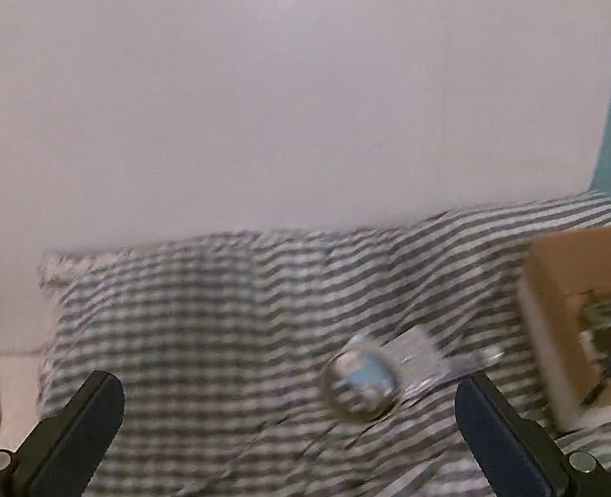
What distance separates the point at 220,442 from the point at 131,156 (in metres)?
0.337

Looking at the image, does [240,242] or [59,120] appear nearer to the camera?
[59,120]

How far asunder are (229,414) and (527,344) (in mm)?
332

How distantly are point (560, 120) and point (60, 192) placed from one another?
2.314 feet

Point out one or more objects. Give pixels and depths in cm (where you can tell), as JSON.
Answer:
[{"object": "round tape roll", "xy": [359, 380], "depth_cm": 39.8}, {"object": "grey-striped bed cover", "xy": [239, 468], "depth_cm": 32.4}, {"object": "open cardboard box", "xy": [561, 272]}]

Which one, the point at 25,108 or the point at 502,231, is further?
the point at 502,231

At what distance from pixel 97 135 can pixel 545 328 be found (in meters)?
0.530

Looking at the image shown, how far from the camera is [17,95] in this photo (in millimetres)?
362

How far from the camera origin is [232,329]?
1.363 feet

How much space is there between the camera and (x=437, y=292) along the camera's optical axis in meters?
0.448

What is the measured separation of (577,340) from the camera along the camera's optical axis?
0.283m

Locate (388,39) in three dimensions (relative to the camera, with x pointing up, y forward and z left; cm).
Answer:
(23.6, 40.7, -9.5)

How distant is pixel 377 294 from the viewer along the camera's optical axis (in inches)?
18.18

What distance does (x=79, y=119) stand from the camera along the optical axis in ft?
1.319

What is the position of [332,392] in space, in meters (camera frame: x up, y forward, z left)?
(-0.146, 0.393, -0.028)

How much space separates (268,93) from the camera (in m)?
0.429

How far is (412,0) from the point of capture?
0.381 metres
